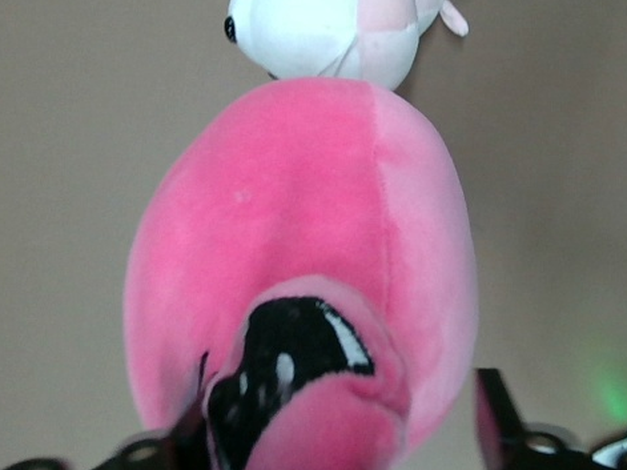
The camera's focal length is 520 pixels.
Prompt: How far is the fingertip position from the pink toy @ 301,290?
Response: approx. 5.3 cm

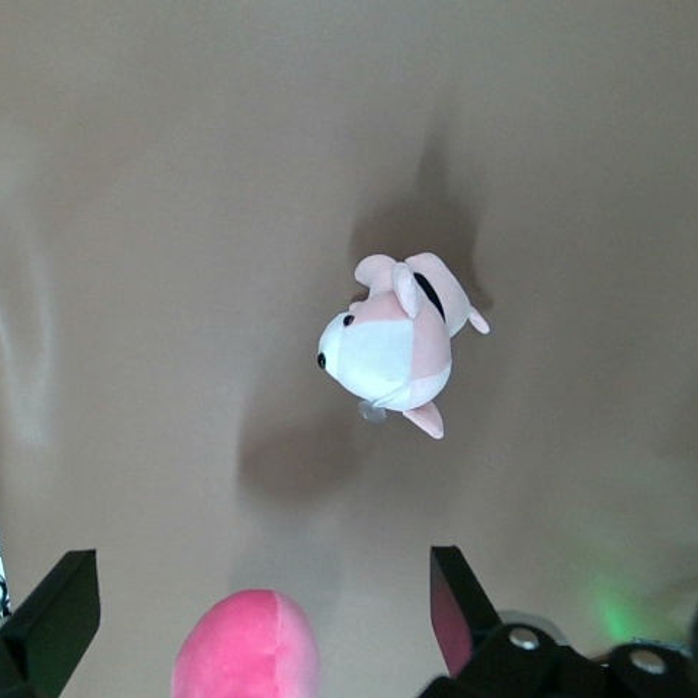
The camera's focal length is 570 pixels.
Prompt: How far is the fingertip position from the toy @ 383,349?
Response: approx. 31.3 cm

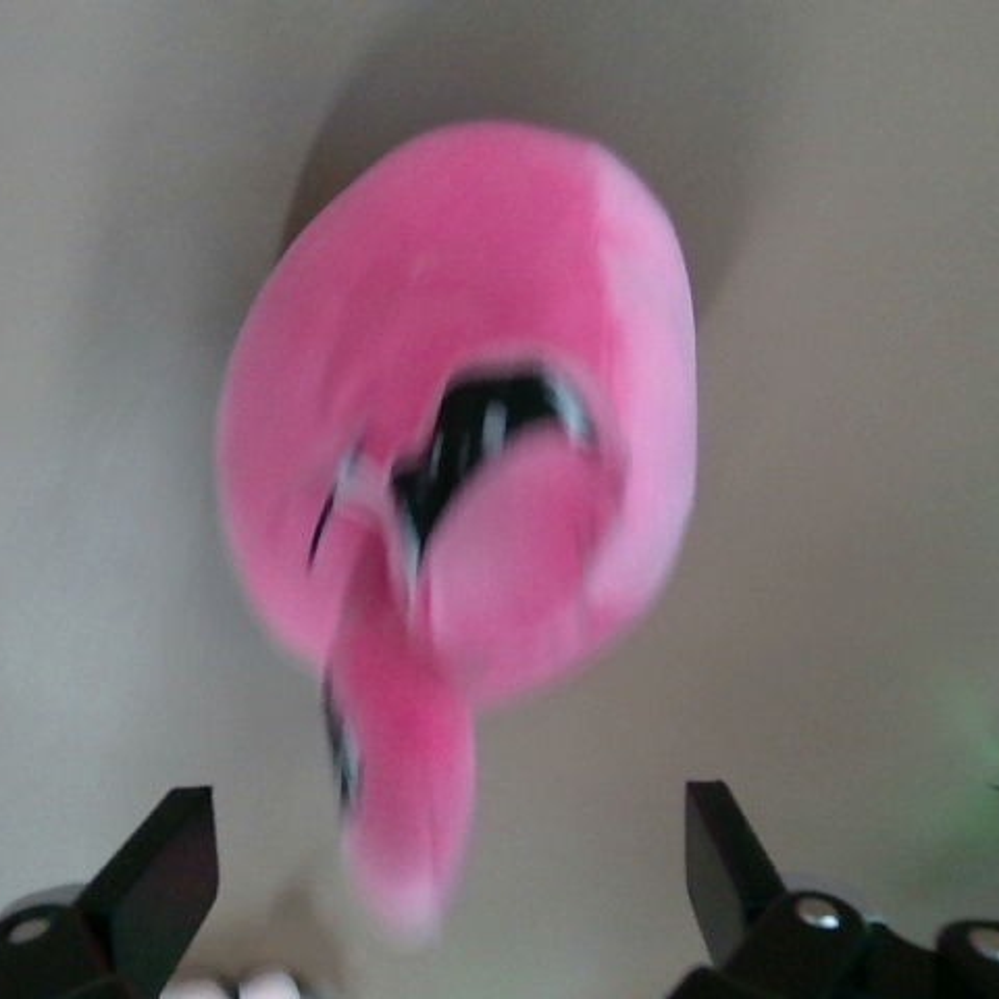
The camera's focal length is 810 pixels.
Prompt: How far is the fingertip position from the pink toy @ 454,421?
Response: approx. 7.6 cm

